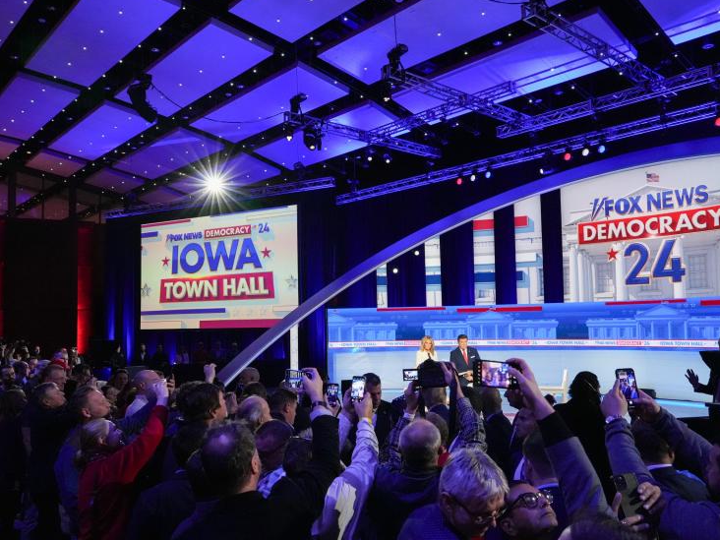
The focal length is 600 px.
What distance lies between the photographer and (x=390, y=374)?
424 inches

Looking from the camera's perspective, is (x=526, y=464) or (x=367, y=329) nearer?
(x=526, y=464)

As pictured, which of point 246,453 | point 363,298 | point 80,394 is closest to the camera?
point 246,453

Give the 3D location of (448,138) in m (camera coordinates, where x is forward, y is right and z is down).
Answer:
(10.86, 1.58, -2.37)

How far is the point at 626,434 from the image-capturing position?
1869 mm

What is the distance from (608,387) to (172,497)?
26.4ft

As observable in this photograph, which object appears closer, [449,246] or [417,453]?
[417,453]

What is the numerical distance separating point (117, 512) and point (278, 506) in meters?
1.40

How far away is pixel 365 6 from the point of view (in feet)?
24.2

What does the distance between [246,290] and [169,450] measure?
9.80m

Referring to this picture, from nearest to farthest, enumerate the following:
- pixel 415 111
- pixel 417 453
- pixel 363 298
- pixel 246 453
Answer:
pixel 246 453 → pixel 417 453 → pixel 415 111 → pixel 363 298

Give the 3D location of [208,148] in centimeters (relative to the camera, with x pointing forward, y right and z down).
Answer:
(1234, -315, -252)

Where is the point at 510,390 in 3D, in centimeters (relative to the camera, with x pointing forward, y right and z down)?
(239, 60, 48)

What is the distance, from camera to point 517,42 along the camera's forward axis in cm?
767

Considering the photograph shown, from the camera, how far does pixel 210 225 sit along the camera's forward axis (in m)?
13.0

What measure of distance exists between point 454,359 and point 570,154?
140 inches

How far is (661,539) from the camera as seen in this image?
1927mm

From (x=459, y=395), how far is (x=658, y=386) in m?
6.81

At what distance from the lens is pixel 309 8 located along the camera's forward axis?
24.5 ft

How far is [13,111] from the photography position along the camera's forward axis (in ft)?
37.5

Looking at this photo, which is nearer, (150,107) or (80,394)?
(80,394)

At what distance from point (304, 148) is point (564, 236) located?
210 inches

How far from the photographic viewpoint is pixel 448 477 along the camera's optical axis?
5.24ft
